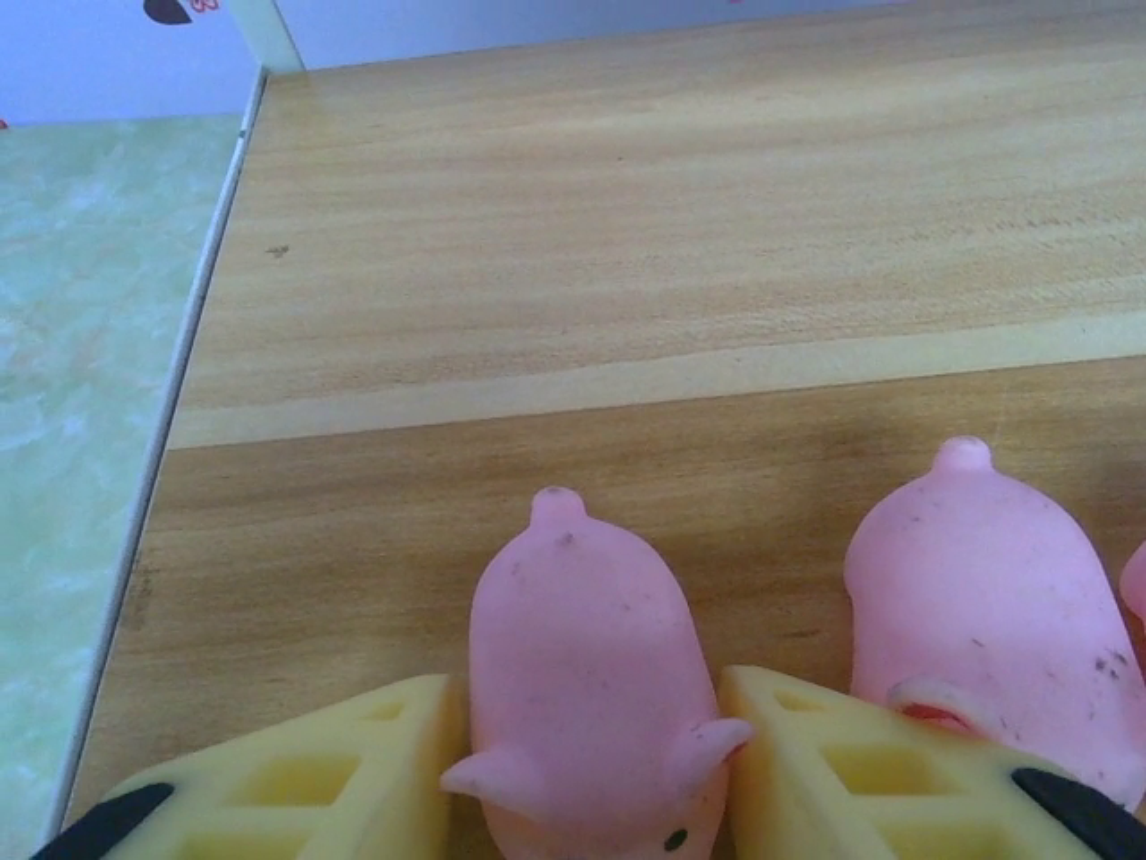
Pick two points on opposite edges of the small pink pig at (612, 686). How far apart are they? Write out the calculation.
Physical size ≈ 2.9 cm
Edges: (469, 662), (717, 704)
Size in the image = √((717 − 469)² + (704 − 662)²) = 252 px
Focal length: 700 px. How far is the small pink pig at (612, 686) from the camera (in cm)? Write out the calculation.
Distance = focal length × physical size ÷ size in the image = 700 × 2.9 ÷ 252 = 8.1 cm
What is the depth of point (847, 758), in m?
0.070
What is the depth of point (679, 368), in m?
0.128
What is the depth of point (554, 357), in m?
0.132
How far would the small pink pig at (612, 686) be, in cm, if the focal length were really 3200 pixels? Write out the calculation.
Distance = focal length × physical size ÷ size in the image = 3200 × 2.9 ÷ 252 = 36.8 cm
